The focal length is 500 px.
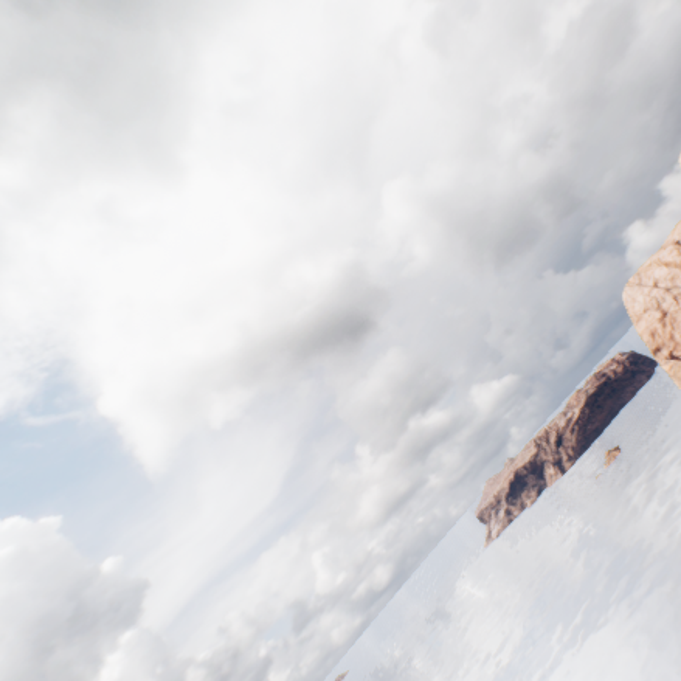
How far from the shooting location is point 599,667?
6153 centimetres

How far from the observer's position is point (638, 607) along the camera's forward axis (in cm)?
6353

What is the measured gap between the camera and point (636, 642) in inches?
2284

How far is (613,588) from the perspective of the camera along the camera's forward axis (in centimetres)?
7388

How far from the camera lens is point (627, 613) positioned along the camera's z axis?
213ft

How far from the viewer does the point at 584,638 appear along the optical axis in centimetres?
7083

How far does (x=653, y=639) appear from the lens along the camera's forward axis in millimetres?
55369

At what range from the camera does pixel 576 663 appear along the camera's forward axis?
67634 millimetres

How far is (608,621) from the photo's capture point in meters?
67.9
